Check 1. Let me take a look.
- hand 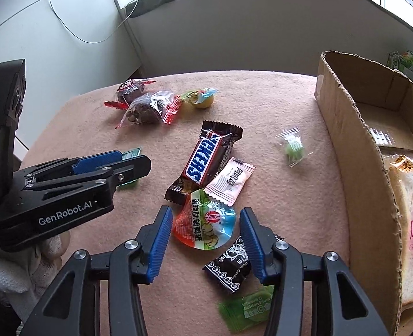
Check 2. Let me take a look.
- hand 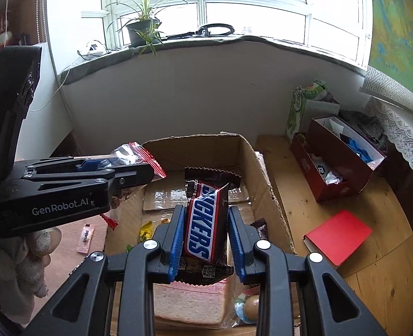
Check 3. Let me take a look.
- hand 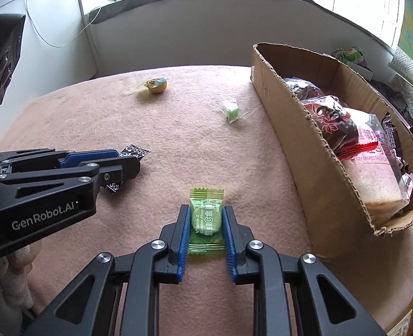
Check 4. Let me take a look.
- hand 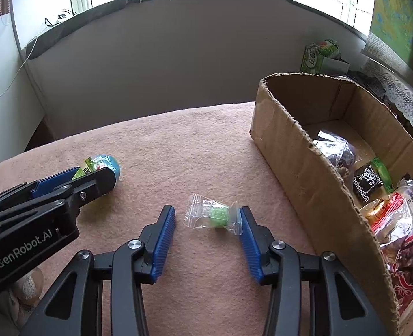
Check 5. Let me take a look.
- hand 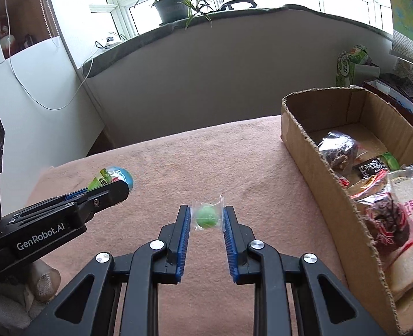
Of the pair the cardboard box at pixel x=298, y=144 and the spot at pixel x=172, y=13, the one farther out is the spot at pixel x=172, y=13.
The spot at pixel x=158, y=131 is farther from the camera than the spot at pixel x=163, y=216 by 594 millimetres.
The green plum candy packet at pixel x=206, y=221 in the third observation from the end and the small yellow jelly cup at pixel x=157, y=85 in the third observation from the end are 188 millimetres apart.
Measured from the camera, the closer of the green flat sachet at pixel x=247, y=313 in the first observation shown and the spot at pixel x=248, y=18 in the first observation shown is the green flat sachet at pixel x=247, y=313 in the first observation shown.
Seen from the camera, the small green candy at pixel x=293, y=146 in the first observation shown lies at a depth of 135 millimetres.
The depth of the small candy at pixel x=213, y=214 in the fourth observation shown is 110 millimetres.
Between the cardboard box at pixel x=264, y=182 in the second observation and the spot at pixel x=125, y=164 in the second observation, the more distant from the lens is the cardboard box at pixel x=264, y=182 in the second observation.
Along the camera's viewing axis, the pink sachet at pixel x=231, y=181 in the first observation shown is 128 millimetres out.
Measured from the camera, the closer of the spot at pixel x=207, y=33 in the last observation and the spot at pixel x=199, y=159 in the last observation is the spot at pixel x=199, y=159 in the last observation.
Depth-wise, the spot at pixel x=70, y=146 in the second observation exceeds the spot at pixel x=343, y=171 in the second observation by 295 millimetres.
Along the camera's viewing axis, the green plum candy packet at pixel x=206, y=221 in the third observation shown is 116 millimetres out.
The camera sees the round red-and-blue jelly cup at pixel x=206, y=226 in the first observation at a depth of 110 millimetres.
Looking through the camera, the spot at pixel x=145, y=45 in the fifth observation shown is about 503 millimetres away.
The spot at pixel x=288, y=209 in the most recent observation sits 159 millimetres from the camera.
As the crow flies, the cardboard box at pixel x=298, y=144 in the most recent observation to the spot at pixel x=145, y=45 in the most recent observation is 619 millimetres.
